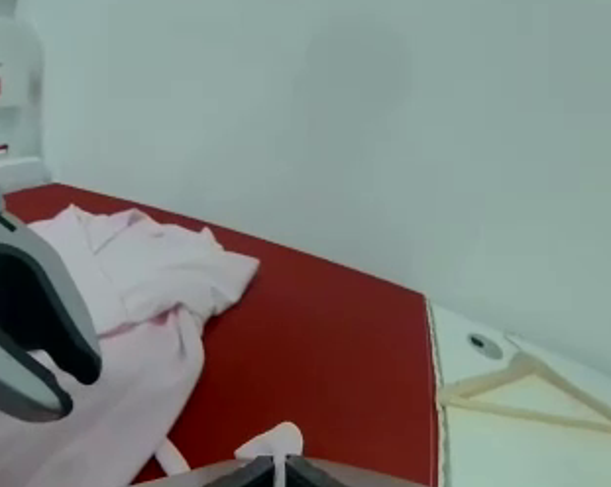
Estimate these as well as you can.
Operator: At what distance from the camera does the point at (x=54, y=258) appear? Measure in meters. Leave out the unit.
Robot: 0.149
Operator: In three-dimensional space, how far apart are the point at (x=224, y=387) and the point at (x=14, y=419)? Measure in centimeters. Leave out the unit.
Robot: 18.4
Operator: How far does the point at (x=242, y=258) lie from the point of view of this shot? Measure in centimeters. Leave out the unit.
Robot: 44.3
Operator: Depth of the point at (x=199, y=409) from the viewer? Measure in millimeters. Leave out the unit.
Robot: 213
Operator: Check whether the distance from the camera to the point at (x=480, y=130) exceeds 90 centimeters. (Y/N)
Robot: N
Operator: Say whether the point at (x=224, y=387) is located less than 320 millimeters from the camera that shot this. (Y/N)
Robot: Y
